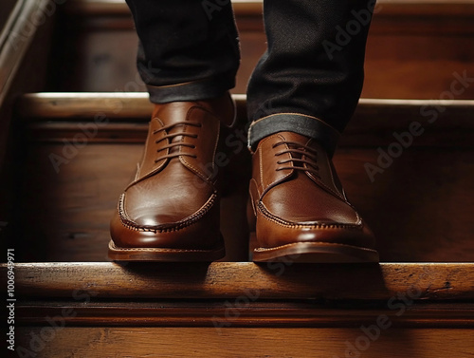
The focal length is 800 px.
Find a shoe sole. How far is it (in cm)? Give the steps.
Pixel: (316, 254)
Endpoints: (253, 253), (377, 254)
Size in the image = √((377 − 253)² + (254 − 253)²) = 124 px
Real size ≈ 10.8 cm
Depth = focal length × real size ÷ size in the image = 800 × 10.8 ÷ 124 = 69.7 cm
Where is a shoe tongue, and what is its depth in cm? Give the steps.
Pixel: (173, 118)
Endpoints: (172, 103), (176, 152)
Size in the image = √((176 − 172)² + (152 − 103)²) = 49 px
Real size ≈ 5.0 cm
Depth = focal length × real size ÷ size in the image = 800 × 5.0 ÷ 49 = 81.6 cm
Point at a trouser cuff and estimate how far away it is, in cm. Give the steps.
Pixel: (294, 126)
Endpoints: (250, 125), (339, 133)
Size in the image = √((339 − 250)² + (133 − 125)²) = 89 px
Real size ≈ 8.7 cm
Depth = focal length × real size ÷ size in the image = 800 × 8.7 ÷ 89 = 78.2 cm
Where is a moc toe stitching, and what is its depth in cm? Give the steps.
Pixel: (308, 225)
Endpoints: (262, 216), (362, 229)
Size in the image = √((362 − 262)² + (229 − 216)²) = 101 px
Real size ≈ 9.4 cm
Depth = focal length × real size ÷ size in the image = 800 × 9.4 ÷ 101 = 74.5 cm
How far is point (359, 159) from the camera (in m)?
0.918
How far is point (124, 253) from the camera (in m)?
0.721
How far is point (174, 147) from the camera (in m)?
0.795
